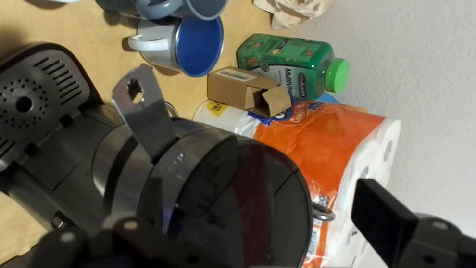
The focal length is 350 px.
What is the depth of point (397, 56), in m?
0.708
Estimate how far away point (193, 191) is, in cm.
19.0
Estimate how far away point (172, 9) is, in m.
0.346
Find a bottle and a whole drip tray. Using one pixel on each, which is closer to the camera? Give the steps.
Bottle: pixel (284, 65), depth ≈ 61.8 cm
Whole drip tray: pixel (22, 101), depth ≈ 39.4 cm
Depths: 39.4 < 61.8
Closer: whole drip tray
